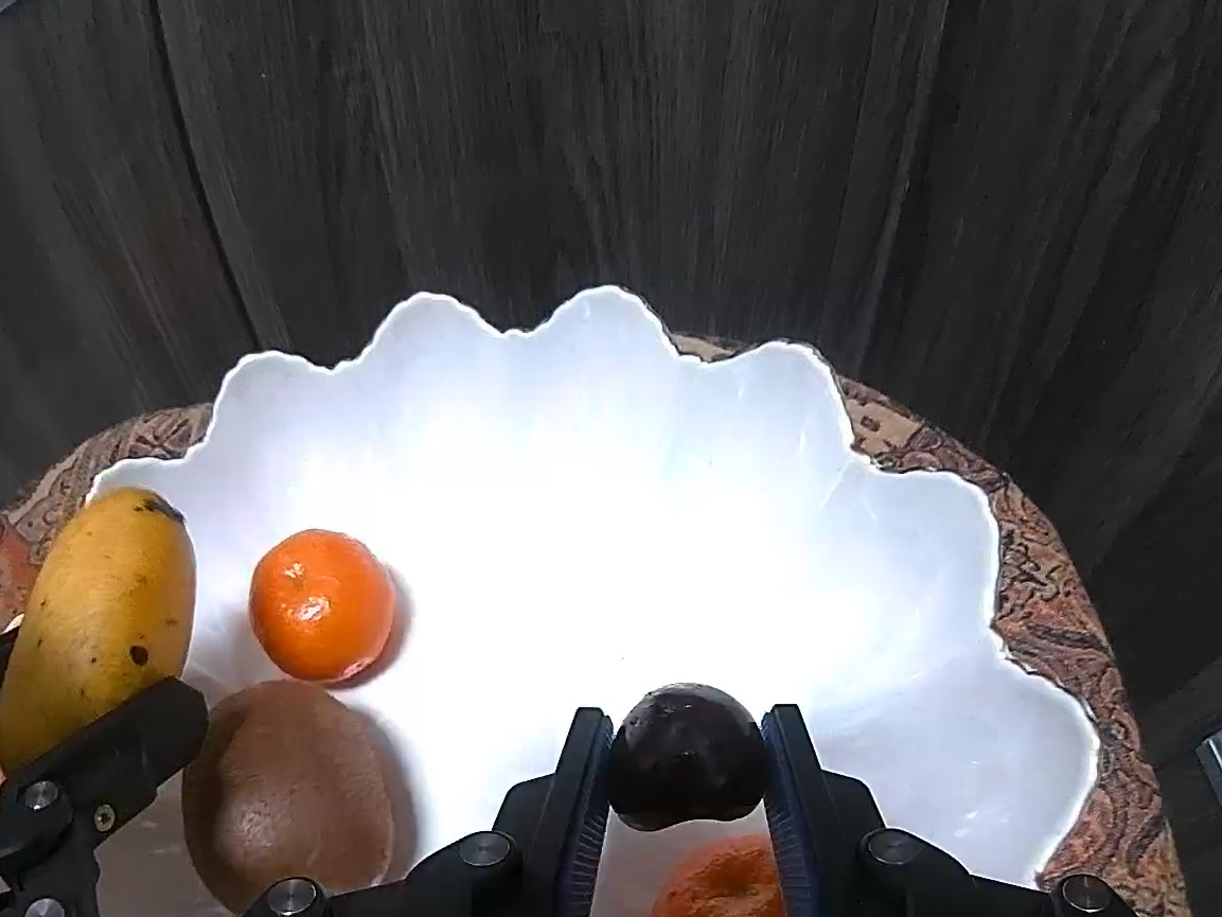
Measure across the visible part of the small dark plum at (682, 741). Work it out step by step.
True span ≈ 2.3 cm
Opposite edges: (675, 685), (693, 819)
Apparent span = √((693 − 675)² + (819 − 685)²) = 135 px
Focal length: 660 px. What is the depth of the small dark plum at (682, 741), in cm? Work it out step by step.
Distance from the camera = focal length × true span / apparent span = 660 × 2.3 / 135 = 11.2 cm
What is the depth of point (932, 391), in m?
0.43
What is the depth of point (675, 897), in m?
0.13
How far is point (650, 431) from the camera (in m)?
0.20
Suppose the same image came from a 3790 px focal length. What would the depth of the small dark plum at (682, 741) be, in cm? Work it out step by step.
Distance from the camera = focal length × true span / apparent span = 3790 × 2.3 / 135 = 64.6 cm
